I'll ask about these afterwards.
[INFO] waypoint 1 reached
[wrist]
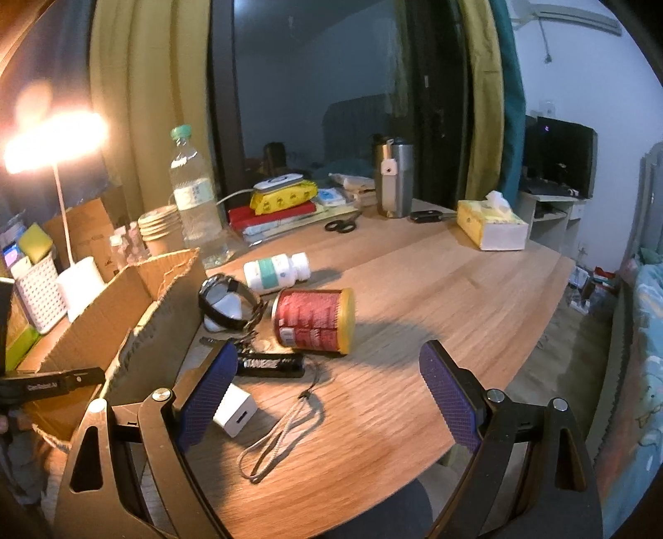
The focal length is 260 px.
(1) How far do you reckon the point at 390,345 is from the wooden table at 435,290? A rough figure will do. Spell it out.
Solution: four inches
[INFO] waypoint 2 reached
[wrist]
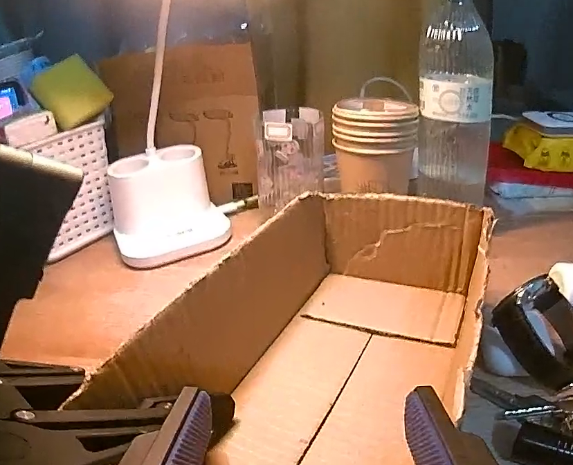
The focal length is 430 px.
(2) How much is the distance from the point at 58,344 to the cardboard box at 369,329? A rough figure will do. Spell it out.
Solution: nine inches
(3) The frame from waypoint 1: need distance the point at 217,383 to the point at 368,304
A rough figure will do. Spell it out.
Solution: eight inches
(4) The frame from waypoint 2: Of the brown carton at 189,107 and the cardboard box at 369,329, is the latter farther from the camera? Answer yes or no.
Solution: no
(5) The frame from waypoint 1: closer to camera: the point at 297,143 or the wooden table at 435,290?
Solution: the wooden table at 435,290
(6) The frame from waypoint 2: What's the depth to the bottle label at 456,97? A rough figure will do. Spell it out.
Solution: twelve inches
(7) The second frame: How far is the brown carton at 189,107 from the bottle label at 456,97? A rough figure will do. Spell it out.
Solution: ten inches
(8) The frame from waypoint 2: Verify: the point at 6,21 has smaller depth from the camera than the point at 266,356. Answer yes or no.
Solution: no
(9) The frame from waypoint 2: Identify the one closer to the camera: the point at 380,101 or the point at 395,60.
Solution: the point at 380,101
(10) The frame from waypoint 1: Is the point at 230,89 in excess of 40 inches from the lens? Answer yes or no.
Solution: no
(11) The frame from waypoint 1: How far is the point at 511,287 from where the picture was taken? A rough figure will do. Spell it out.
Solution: eleven inches
